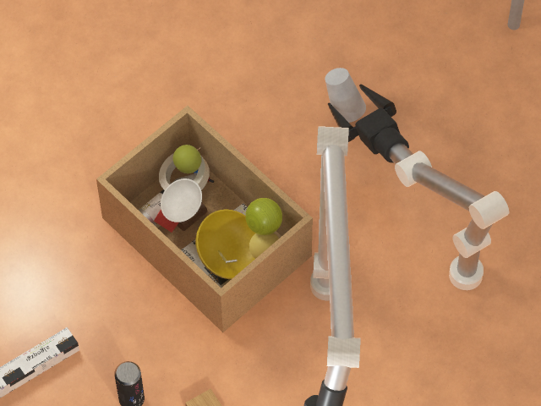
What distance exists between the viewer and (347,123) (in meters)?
4.41

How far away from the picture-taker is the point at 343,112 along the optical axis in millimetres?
4495

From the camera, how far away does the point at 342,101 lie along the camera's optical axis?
4.48 m

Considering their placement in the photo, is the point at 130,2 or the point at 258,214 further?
the point at 130,2

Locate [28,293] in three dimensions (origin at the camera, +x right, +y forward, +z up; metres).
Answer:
(-0.512, 4.367, -0.192)

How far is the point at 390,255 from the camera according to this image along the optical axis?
440.7 cm

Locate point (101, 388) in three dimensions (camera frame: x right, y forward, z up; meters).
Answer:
(-0.348, 4.261, -0.383)

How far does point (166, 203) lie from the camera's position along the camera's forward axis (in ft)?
14.26

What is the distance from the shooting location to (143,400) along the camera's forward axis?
4230mm

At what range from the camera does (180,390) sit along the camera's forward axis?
4.26 m

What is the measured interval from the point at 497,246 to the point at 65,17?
1123 mm

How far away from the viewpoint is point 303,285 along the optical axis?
14.350ft

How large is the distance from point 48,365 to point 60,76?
71.7 cm

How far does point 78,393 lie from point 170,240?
37.0cm

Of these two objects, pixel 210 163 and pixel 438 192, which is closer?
pixel 438 192

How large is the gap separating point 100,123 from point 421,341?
0.87 metres

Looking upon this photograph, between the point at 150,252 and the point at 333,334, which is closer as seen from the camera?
the point at 333,334
